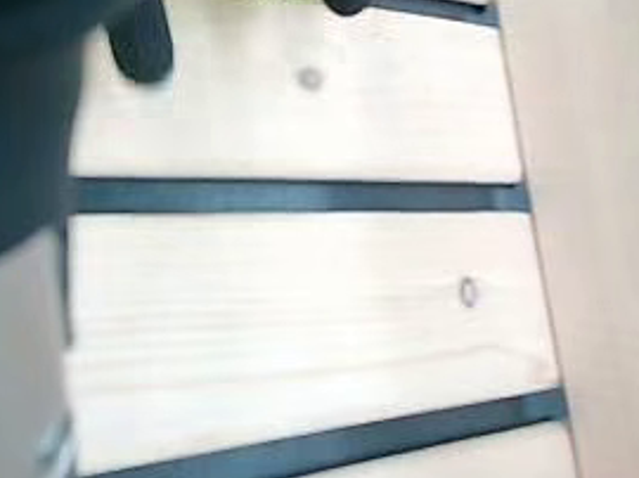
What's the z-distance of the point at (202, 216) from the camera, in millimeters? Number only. 208
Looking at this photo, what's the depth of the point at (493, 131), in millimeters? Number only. 282
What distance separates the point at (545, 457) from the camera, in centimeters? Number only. 26.4
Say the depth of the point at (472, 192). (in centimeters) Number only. 27.0
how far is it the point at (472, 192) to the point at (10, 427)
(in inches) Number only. 8.6
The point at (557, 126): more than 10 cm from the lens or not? yes
